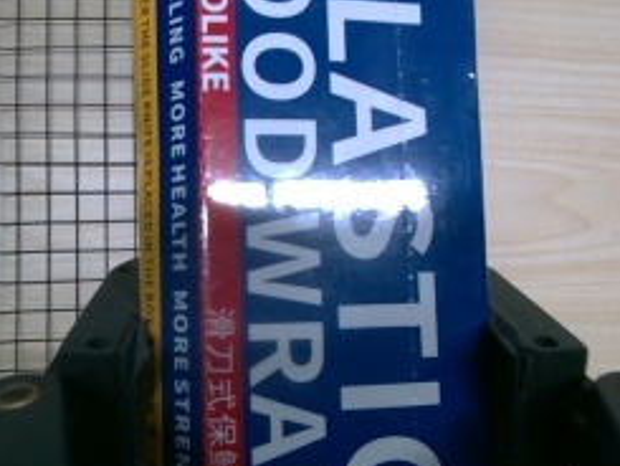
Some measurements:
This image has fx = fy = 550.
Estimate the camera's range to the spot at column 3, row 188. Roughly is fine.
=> 0.23 meters
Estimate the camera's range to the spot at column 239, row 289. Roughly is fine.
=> 0.07 meters
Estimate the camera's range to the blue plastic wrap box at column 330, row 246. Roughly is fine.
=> 0.08 meters
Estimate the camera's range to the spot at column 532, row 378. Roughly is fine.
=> 0.07 meters
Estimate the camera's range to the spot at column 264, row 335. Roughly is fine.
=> 0.07 meters
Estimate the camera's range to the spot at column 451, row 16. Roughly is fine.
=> 0.09 meters
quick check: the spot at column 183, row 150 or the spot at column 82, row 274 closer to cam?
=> the spot at column 183, row 150
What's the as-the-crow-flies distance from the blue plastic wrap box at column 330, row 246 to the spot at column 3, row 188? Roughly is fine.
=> 0.21 meters
